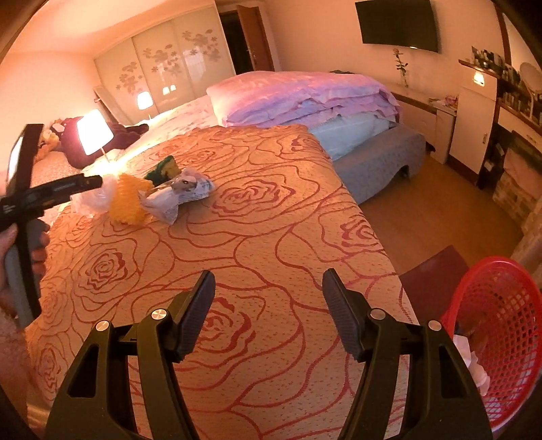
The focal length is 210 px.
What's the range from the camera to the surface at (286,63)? I'd say 319.6 centimetres.
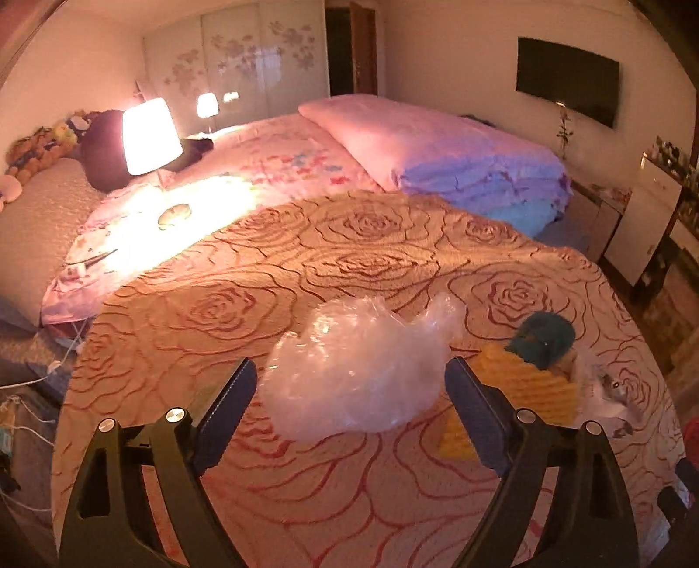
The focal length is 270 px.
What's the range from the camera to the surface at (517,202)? I'd say 69.1 centimetres.
